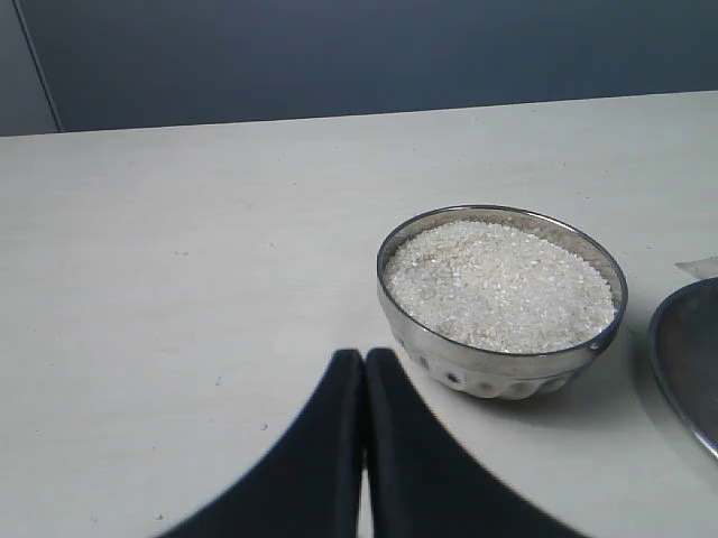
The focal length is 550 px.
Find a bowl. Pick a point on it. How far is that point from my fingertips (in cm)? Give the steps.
Where the fingertips would meet: at (364, 391), depth ~ 12.0 cm
Bowl: at (479, 372), depth ~ 27.3 cm
Forward = object depth - fingertip depth = 27.3 - 12.0 = 15.3 cm
Right of the fingertips ~ 5.9 cm
Down from the fingertips ~ 3.2 cm
Distance = sqrt(forward**2 + right**2 + down**2) = sqrt(15.3**2 + 5.9**2 + 3.2**2) = 16.7 cm
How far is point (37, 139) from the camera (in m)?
0.628
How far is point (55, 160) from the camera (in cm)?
58.3
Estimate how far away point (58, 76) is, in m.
0.854
